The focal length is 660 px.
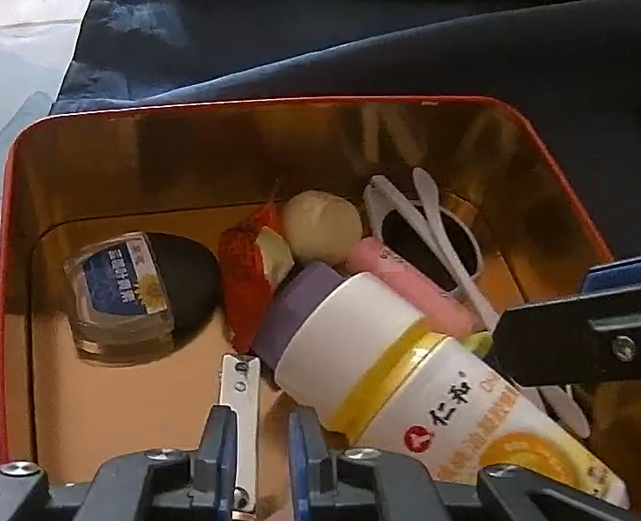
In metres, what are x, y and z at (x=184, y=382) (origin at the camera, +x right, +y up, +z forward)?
(-0.045, -0.041, 0.214)

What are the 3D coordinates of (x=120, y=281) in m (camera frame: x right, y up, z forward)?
(-0.065, -0.007, 0.207)

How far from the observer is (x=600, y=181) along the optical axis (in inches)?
12.70

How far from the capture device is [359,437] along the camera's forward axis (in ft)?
0.58

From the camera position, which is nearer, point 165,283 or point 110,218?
point 165,283

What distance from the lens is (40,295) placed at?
0.711ft

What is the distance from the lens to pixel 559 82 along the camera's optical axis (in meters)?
0.34

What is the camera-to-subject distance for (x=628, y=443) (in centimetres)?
19.6

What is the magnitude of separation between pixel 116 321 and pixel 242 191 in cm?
7.3

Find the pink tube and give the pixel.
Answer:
(414,278)

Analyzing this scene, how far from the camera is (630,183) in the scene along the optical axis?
32.7cm

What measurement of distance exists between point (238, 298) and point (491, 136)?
0.388 feet

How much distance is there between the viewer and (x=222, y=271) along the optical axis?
0.22 meters

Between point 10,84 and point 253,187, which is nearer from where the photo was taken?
point 253,187

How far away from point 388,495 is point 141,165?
0.529 ft

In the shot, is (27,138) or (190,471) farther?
(27,138)

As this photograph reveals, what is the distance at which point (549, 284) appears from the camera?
0.23 m

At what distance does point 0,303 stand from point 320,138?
0.13 meters
